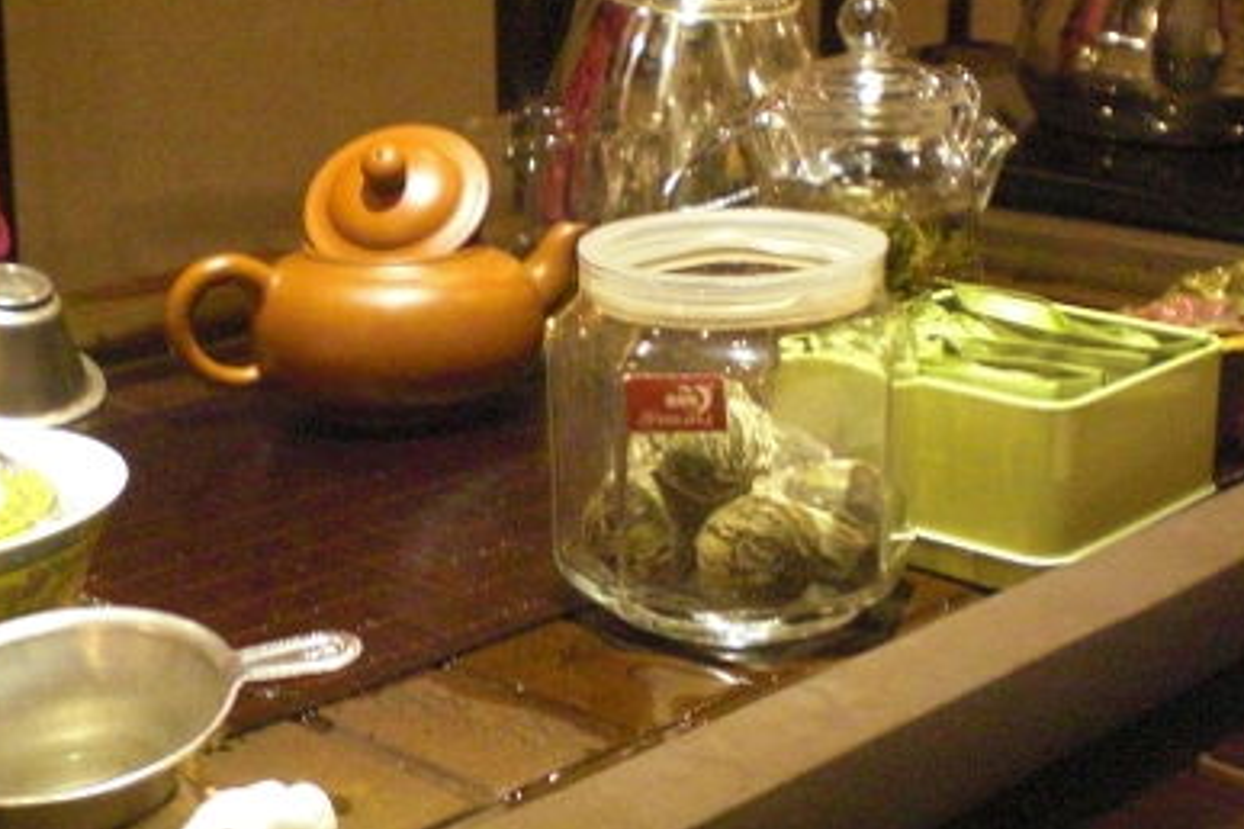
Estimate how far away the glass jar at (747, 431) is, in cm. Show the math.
Edge pixels: (725, 207), (725, 654)
Actual size ≈ 12.5 cm
Size in the image = 654 - 207 = 447 px
Focal length ≈ 2290 px
Distance from the camera = focal length × actual size / size in the image = 2290 × 12.5 / 447 = 64.0 cm
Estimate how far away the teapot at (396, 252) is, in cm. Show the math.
Edge pixels: (172, 280), (575, 277)
Actual size ≈ 14.5 cm
Size in the image = √((575 - 172)² + (280 - 277)²) = 403 px
Distance from the camera = focal length × actual size / size in the image = 2290 × 14.5 / 403 = 82.4 cm
